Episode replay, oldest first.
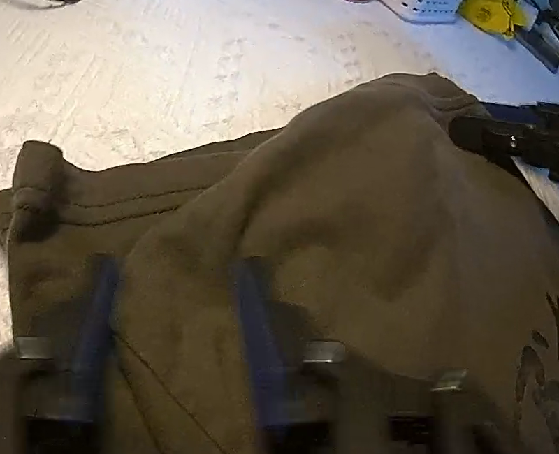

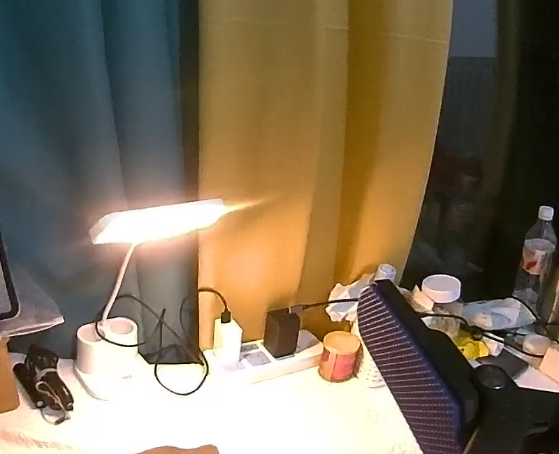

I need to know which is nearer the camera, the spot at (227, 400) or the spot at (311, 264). The spot at (227, 400)
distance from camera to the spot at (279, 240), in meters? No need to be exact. 0.58 m
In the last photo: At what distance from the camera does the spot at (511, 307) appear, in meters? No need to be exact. 0.66 m
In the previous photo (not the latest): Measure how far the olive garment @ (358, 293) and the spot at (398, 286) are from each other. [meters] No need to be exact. 0.02 m
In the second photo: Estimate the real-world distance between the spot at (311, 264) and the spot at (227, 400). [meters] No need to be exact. 0.23 m
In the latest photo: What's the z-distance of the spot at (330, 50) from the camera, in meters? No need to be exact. 0.54 m
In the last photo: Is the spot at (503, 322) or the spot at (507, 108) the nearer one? The spot at (503, 322)
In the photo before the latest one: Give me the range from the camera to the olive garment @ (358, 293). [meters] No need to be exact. 0.14 m
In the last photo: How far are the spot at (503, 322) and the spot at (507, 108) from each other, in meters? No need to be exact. 0.66 m
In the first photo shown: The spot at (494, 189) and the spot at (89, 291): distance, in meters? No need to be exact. 0.19 m
